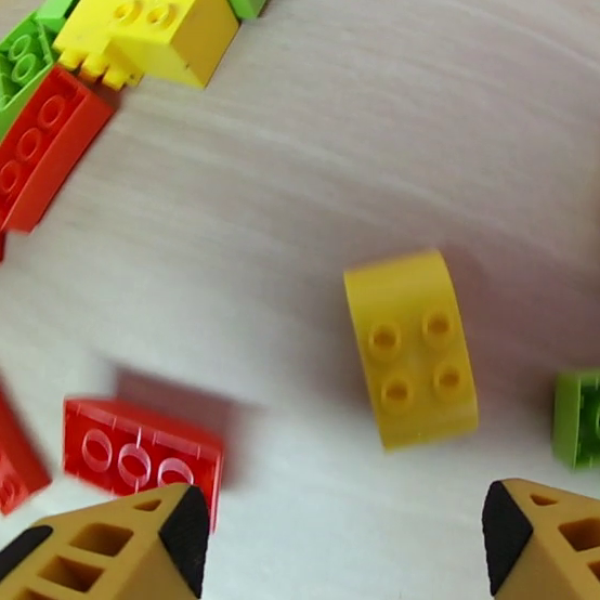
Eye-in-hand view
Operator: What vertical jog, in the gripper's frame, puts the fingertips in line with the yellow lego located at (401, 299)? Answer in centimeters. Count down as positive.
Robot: -1.9
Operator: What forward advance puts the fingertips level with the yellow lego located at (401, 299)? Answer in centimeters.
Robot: 5.9
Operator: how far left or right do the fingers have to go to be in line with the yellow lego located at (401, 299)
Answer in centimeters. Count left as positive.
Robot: -1.6
